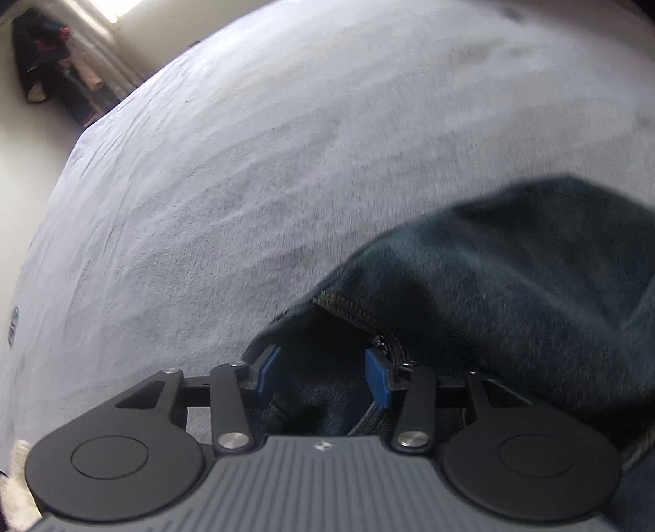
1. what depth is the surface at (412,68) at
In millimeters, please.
274 millimeters.
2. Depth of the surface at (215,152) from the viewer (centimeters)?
33.7 centimeters.
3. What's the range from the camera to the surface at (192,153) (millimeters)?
366 millimeters.
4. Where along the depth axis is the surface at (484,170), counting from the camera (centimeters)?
18.9 centimeters.
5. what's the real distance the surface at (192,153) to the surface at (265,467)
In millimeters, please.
413 millimeters.
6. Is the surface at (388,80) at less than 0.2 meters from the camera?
No.
